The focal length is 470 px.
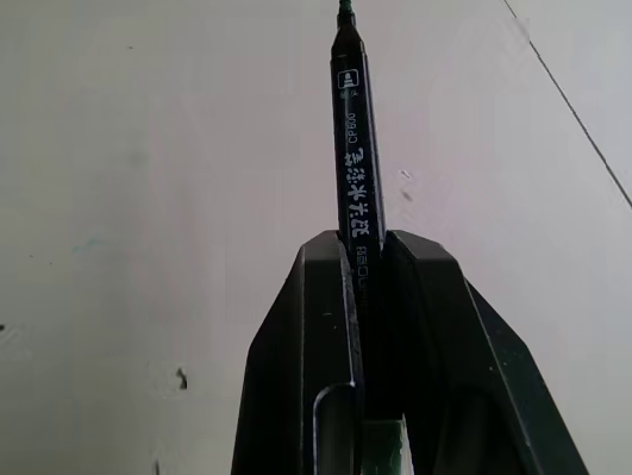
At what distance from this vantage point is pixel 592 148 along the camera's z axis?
0.20 m

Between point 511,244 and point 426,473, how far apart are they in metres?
0.12

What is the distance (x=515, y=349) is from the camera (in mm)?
63

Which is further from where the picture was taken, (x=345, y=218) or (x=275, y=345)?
(x=345, y=218)

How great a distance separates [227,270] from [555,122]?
0.16 meters

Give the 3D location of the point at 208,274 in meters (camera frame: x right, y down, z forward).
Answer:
(-0.033, 0.011, 0.145)

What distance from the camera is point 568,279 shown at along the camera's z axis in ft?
0.55

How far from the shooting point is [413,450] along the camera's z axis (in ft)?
0.23

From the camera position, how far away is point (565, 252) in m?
0.17

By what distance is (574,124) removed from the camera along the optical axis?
210mm

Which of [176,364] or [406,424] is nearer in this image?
[406,424]

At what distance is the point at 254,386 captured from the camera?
0.199 ft

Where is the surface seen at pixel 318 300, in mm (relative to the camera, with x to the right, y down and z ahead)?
(0, 9, 67)

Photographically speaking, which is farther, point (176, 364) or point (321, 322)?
point (176, 364)

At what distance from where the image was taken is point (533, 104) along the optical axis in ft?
0.69

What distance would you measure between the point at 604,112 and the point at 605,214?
61 millimetres

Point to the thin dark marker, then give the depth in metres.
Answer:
[355, 168], 0.092 metres

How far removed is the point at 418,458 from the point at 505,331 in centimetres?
2.2
